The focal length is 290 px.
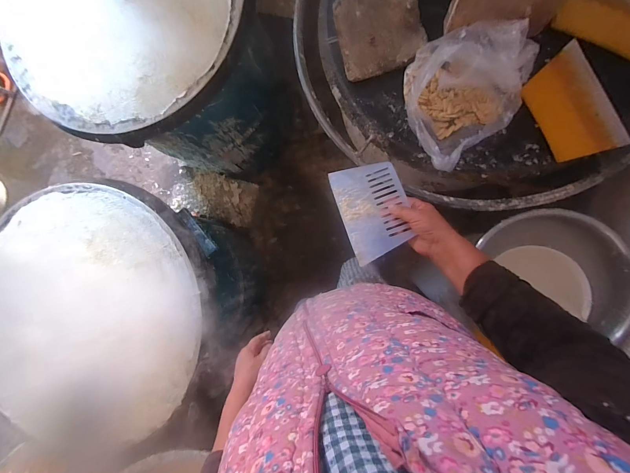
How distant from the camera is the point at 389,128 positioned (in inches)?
22.40

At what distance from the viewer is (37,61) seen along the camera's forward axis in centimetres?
71.0

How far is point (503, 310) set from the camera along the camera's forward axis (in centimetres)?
36.8

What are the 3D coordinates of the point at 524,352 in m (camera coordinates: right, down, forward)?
(0.245, 0.135, 0.342)

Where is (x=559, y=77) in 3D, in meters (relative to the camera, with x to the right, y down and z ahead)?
(0.446, -0.289, 0.533)

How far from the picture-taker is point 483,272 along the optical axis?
15.91 inches

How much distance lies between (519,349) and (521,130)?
397 millimetres

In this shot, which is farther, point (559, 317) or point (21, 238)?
point (21, 238)

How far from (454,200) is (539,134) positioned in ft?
0.59

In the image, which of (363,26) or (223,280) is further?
(223,280)

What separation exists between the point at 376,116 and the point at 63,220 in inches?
29.97

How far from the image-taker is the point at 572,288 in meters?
0.58

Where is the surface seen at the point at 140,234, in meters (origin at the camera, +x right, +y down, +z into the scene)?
(-0.403, -0.004, 0.674)

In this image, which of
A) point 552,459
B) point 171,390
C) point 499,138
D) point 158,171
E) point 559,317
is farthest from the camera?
point 158,171

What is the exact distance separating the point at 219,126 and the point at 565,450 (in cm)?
95.7

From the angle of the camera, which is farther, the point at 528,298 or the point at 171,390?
the point at 171,390

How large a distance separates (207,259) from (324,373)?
0.61m

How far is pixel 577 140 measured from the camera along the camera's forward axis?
0.54 metres

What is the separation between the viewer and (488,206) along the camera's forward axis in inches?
22.67

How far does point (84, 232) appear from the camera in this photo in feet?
2.25

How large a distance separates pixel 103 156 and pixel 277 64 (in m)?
1.03

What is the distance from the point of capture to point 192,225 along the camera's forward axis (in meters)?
0.83

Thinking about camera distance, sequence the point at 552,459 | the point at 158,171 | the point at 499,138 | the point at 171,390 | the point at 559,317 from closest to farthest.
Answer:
the point at 552,459 < the point at 559,317 < the point at 499,138 < the point at 171,390 < the point at 158,171
